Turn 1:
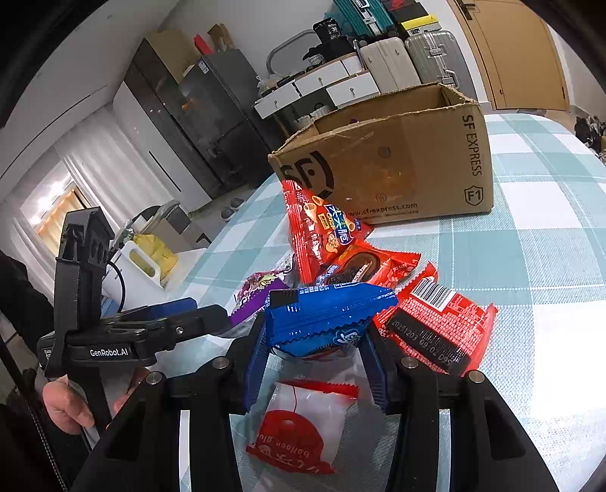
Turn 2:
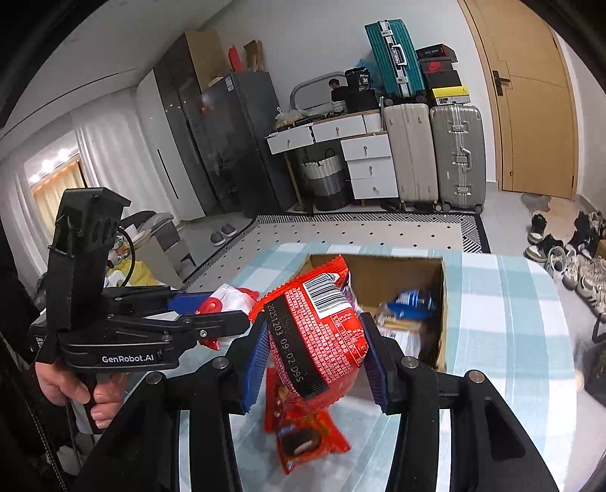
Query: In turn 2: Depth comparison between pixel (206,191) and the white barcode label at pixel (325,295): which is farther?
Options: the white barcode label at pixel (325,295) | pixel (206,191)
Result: pixel (206,191)
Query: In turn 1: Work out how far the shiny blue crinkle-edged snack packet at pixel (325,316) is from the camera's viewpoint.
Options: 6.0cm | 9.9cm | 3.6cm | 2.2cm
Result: 9.9cm
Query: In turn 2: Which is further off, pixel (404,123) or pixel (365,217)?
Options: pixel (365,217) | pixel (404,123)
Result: pixel (365,217)
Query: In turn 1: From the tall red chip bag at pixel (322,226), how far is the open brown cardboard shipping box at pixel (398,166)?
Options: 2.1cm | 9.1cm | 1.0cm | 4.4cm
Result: 9.1cm
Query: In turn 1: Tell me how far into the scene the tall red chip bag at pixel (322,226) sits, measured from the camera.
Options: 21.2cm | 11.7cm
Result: 21.2cm
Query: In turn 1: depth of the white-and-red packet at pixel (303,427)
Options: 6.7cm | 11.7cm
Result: 11.7cm
